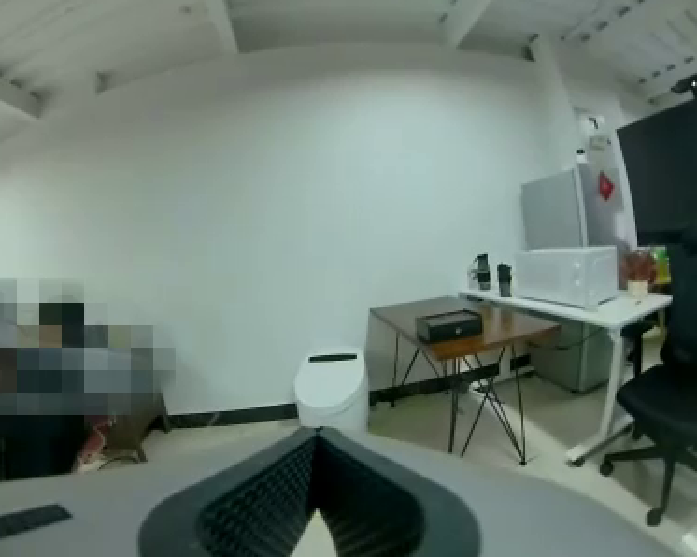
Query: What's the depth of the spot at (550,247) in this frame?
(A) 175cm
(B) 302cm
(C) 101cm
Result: (A)
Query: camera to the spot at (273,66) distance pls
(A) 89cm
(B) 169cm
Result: (B)
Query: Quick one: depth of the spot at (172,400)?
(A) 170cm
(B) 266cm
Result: (A)
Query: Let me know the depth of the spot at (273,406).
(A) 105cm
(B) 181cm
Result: (B)
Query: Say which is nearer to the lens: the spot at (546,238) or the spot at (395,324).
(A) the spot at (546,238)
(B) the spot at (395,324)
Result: (B)
